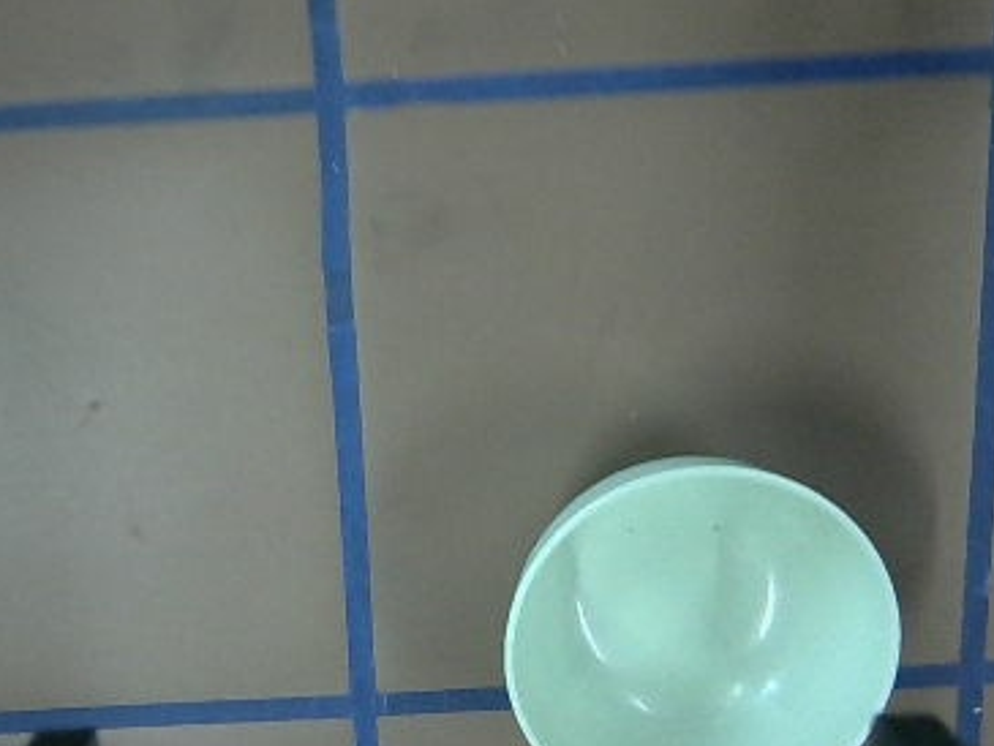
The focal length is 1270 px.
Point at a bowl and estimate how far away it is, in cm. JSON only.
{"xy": [701, 630], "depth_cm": 47.8}
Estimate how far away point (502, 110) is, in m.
0.45
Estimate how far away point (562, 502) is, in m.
0.48
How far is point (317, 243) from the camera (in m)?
0.46
